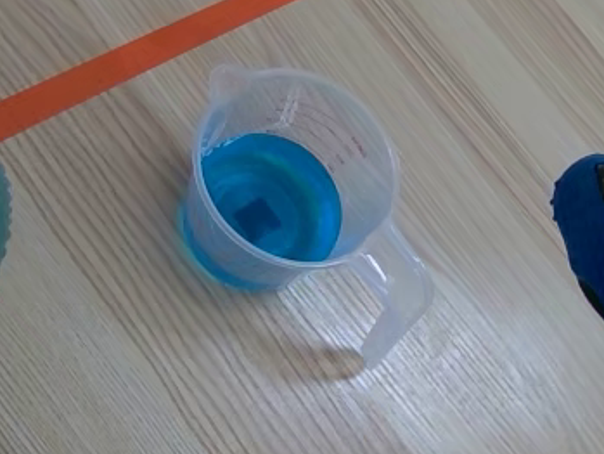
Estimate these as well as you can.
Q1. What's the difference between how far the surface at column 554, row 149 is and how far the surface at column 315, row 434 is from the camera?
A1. 4.3 inches

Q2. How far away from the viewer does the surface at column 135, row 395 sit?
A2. 12.9 inches

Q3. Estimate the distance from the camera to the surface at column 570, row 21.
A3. 19.9 inches

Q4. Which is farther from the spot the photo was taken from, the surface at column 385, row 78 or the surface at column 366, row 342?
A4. The surface at column 385, row 78

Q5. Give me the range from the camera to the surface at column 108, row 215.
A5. 13.7 inches

